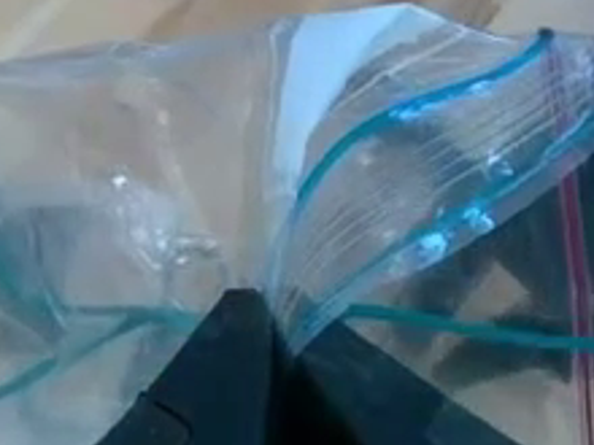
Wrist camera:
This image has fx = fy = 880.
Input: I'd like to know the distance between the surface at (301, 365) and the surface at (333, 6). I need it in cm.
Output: Somewhere around 37.8 cm.
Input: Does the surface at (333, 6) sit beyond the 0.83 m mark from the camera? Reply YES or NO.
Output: NO
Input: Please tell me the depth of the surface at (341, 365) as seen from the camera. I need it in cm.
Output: Maybe 8.3 cm.
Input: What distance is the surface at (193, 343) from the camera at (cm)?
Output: I'd estimate 8.7 cm.
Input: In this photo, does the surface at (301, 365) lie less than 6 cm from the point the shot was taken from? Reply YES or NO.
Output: NO
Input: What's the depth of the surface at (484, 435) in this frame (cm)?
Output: The camera is 7.1 cm from the surface at (484, 435).
